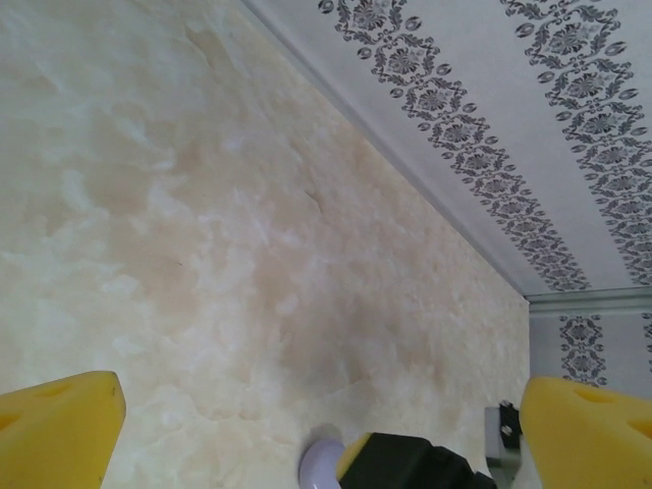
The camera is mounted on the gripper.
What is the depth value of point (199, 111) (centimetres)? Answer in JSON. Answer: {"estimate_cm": 29.9}
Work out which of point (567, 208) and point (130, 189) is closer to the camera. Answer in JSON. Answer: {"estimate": "point (130, 189)"}
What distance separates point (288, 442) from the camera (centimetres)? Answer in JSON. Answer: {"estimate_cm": 31.2}
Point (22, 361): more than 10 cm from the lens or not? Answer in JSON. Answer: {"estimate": true}
